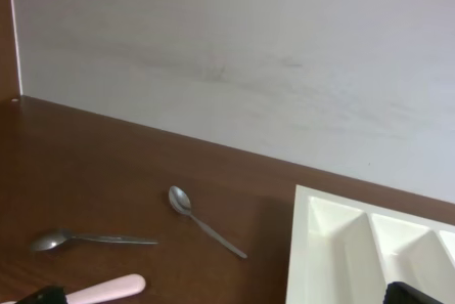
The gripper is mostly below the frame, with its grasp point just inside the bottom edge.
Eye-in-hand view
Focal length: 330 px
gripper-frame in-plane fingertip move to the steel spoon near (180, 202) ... left by 6 cm / down by 14 cm
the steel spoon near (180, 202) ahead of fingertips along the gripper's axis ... 31 cm
